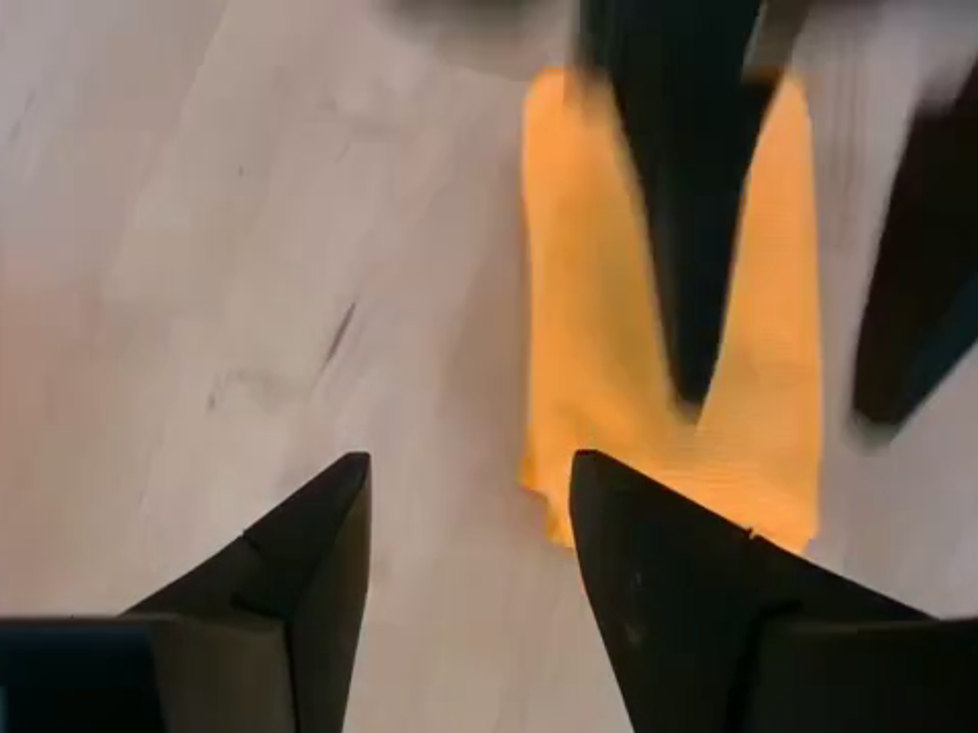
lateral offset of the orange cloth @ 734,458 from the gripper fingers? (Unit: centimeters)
9.1 centimeters right
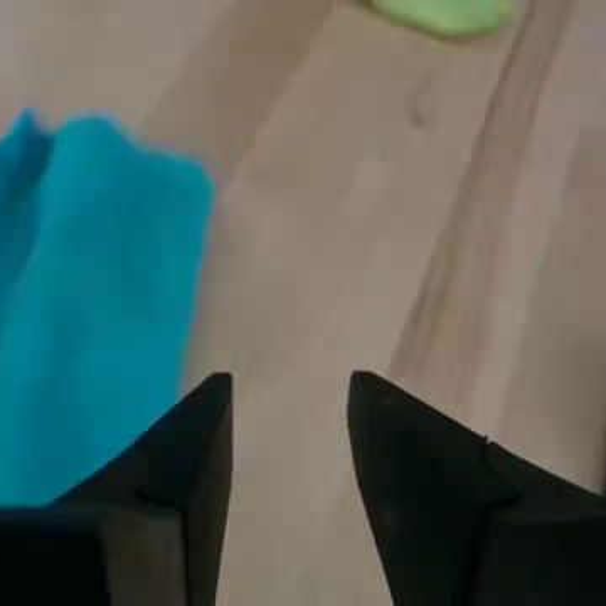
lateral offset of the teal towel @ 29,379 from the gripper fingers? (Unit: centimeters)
8.4 centimeters left
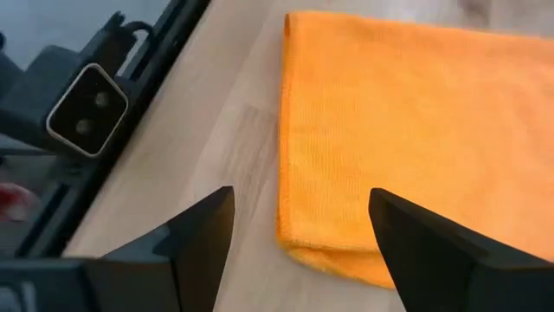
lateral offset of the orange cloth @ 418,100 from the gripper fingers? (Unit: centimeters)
9.7 centimeters right
